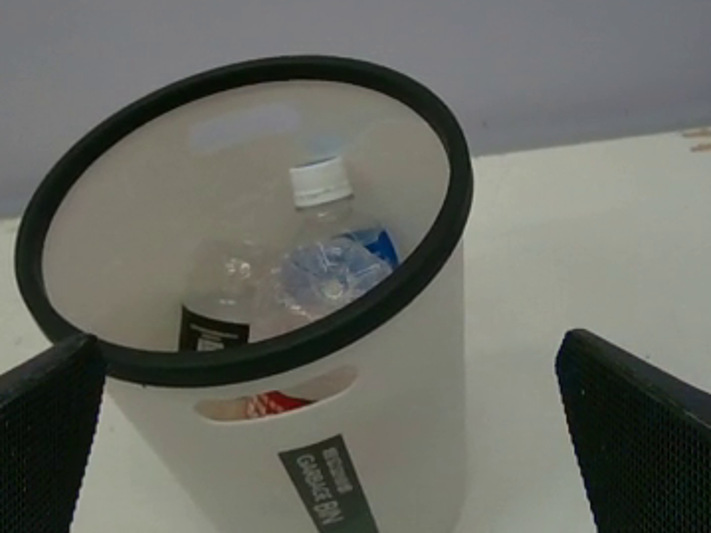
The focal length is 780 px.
For the gripper to line itself up with the bin seen at (191, 490), does it need to move left or right? Answer: Left
How should the gripper move laterally to line up with the black-labelled bottle: to the right or to the left? Answer: Left
Will moving the gripper forward by 6 inches overshoot the bin seen at (191, 490) at the fingertips? (Y/N) Answer: Y
